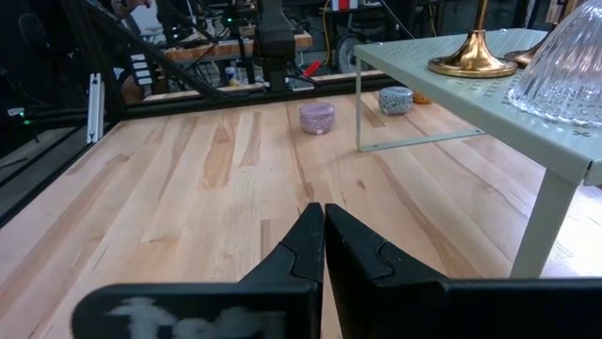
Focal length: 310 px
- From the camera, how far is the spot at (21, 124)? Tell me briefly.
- 660 millimetres.
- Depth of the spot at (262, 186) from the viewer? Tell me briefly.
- Depth: 399 millimetres.
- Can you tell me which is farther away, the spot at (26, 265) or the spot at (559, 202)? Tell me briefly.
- The farther one is the spot at (26, 265).
